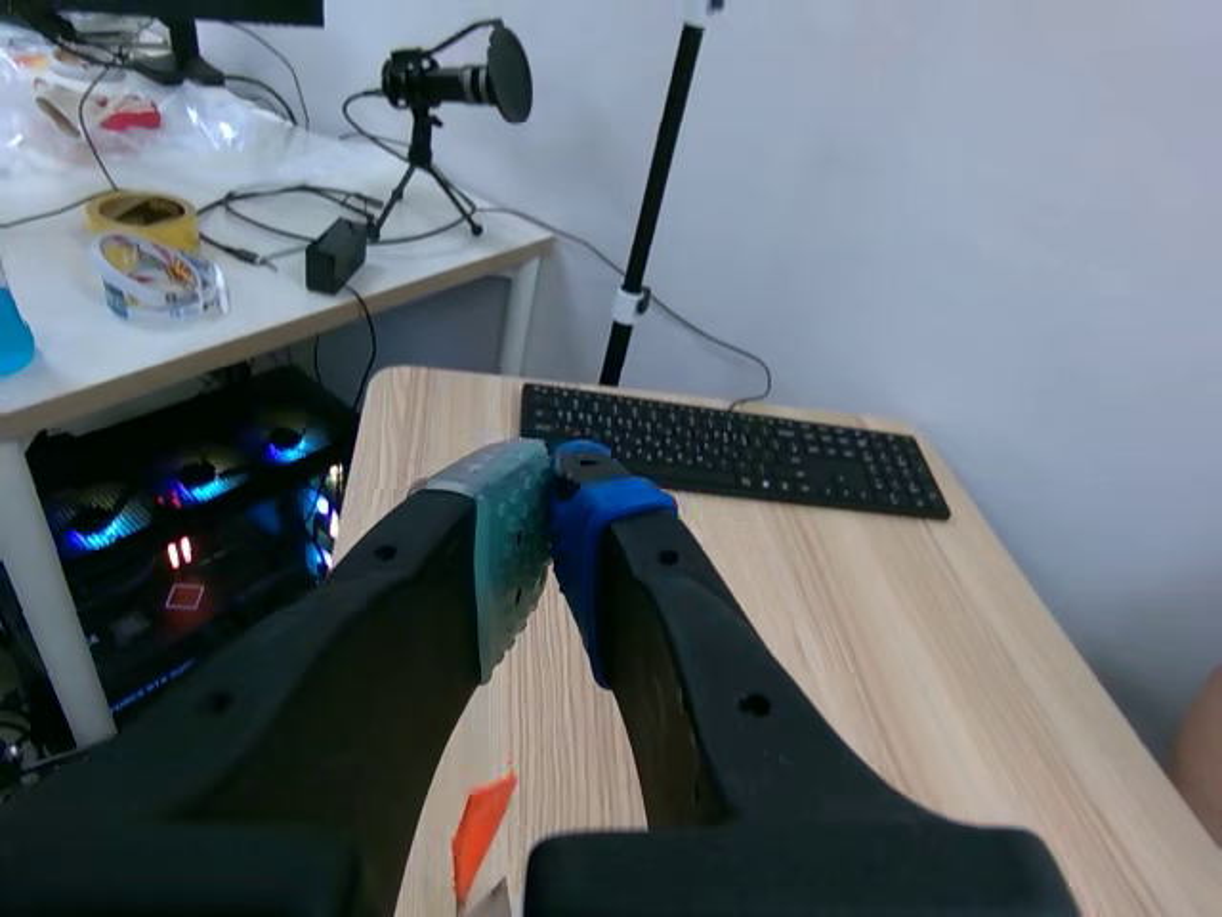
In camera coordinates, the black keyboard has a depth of 27.7in.
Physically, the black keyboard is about 16.0in in length.
